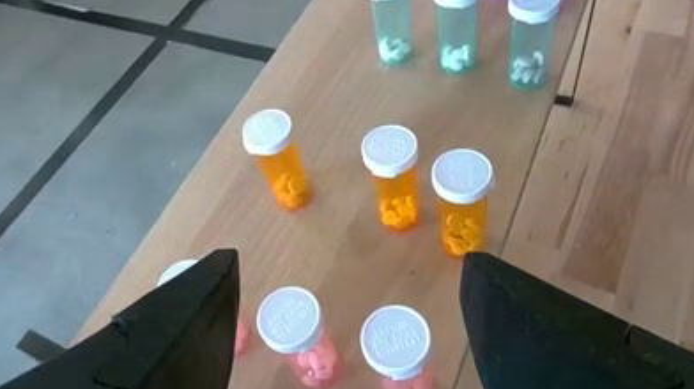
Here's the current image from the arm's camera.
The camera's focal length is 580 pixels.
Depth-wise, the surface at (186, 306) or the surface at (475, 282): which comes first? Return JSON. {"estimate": "surface at (186, 306)"}
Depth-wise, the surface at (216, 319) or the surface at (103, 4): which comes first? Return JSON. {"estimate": "surface at (216, 319)"}
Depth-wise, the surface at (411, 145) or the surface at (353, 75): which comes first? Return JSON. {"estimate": "surface at (411, 145)"}
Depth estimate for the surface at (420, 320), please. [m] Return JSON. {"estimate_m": 0.225}
